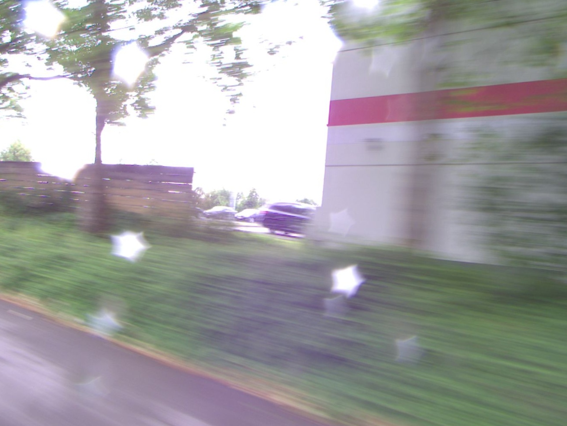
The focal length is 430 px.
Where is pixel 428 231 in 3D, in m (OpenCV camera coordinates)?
(2.00, 0.25, 6.05)

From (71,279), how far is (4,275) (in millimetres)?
1562

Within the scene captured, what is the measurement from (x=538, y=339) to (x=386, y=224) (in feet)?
29.8

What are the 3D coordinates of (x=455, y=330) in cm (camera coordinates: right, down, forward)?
(160, 106, 403)

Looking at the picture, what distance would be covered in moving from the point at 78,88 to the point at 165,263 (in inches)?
109

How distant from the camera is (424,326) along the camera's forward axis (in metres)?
3.90

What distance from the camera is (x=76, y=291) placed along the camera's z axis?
5575mm

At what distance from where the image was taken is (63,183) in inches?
593

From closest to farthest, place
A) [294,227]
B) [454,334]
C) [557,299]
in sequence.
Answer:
[454,334], [557,299], [294,227]

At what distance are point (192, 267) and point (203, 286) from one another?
0.40 meters

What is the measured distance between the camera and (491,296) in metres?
5.82

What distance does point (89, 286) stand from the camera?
18.3 feet

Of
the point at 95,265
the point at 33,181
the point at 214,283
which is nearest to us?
the point at 214,283

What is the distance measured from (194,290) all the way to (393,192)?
9103 millimetres

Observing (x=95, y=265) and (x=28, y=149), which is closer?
(x=95, y=265)

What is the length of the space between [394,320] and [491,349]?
1235 millimetres

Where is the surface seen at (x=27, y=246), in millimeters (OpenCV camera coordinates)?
(-4835, 608, 7828)

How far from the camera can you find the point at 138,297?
5.25 m

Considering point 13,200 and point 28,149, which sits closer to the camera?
point 13,200

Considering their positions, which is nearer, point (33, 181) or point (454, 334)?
point (454, 334)

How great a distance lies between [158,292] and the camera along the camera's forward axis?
16.7 feet

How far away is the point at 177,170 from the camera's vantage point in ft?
41.0

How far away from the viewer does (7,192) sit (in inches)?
561
